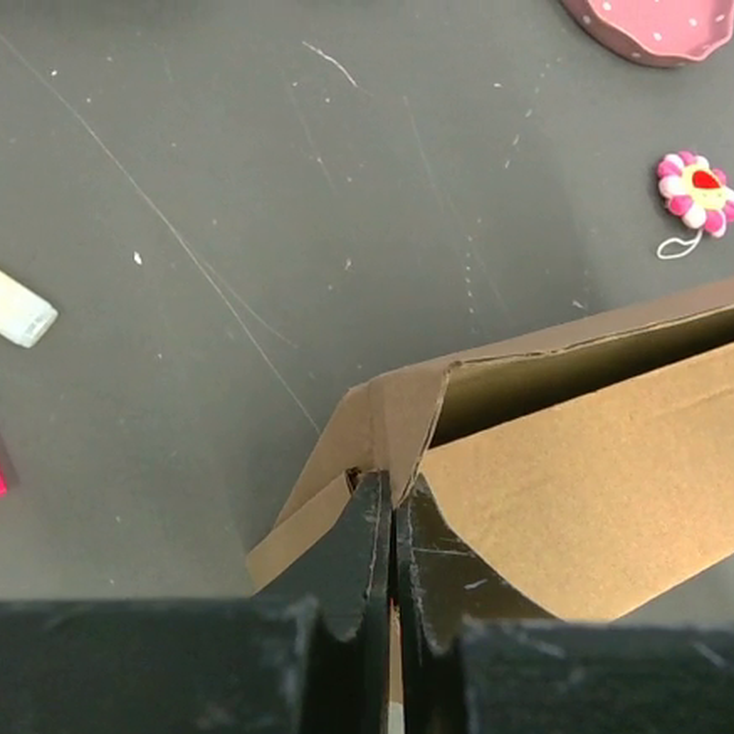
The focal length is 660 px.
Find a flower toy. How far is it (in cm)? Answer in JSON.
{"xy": [694, 188], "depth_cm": 47.9}
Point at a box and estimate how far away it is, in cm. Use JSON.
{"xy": [608, 452], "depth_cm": 18.5}
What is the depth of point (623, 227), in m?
0.47
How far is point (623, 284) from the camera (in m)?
0.46
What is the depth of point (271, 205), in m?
0.36
